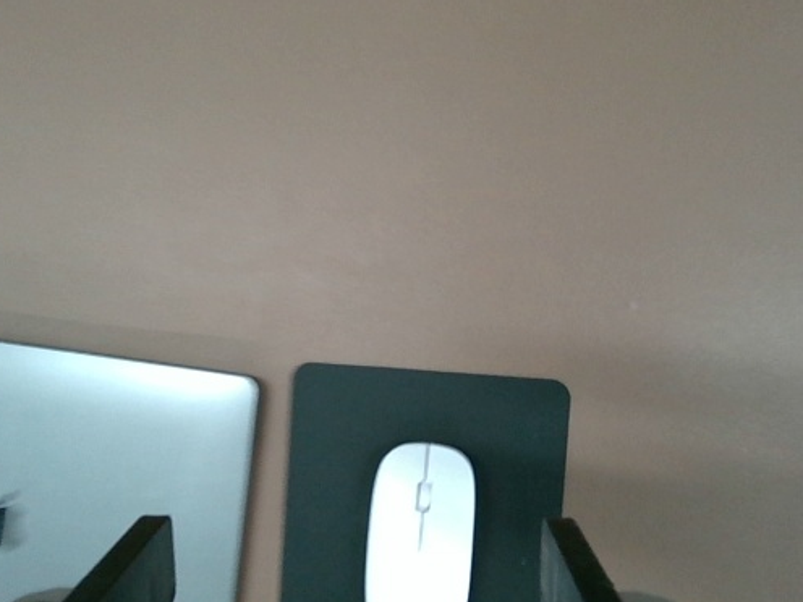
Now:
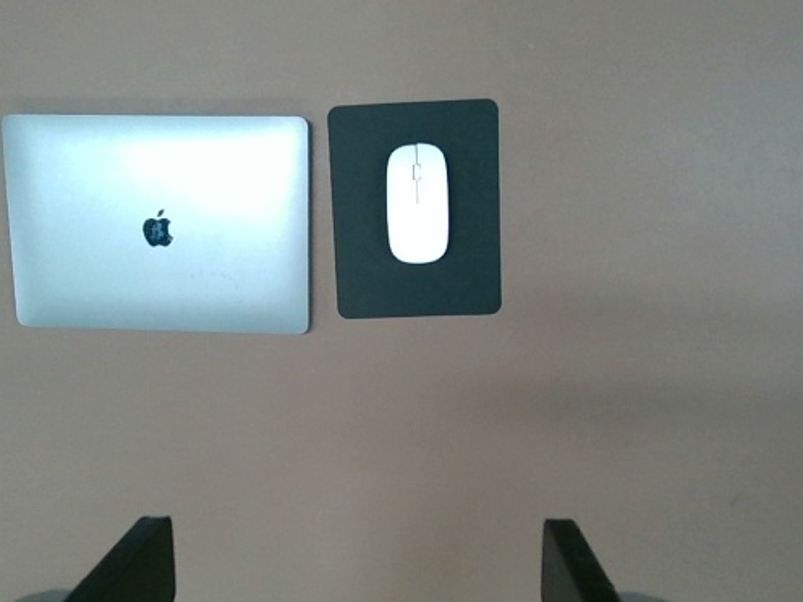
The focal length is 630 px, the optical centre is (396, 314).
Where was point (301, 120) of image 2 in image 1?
[249, 382]
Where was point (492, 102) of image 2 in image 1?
[562, 387]
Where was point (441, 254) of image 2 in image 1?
out of view
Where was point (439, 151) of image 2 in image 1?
[466, 461]
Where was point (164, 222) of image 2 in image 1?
[9, 513]
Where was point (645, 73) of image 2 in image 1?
out of view
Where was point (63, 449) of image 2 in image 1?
out of view
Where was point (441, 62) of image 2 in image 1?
[483, 314]
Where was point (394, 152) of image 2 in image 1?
[391, 453]
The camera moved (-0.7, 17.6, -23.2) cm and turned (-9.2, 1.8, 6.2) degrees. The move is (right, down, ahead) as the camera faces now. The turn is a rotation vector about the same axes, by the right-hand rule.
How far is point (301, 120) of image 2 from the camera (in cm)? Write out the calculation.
In image 1: (249, 382)
Lens distortion: small
Without the rotation = (249, 382) rotated by (9.2, -1.8, -6.2) degrees = (232, 297)
Parallax in y = 297 - 120 = 177 px
Pixels from centre = 297 - 314 = -17 px
Depth = (focal length · move down - pixels from centre · move ahead) / parallax = (630 · 17.6 - (-17) · (-23.2)) / 177 = (11088 - 394.4) / 177 = 10693.6 / 177 = 60.4 cm
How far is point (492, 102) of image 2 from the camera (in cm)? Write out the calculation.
In image 1: (562, 387)
Lens distortion: small
Without the rotation = (562, 387) rotated by (9.2, -1.8, -6.2) degrees = (542, 268)
Parallax in y = 268 - 102 = 166 px
Pixels from centre = 268 - 314 = -46 px
Depth = (focal length · move down - pixels from centre · move ahead) / parallax = (630 · 17.6 - (-46) · (-23.2)) / 166 = (11088 - 1067.2) / 166 = 10020.8 / 166 = 60.4 cm
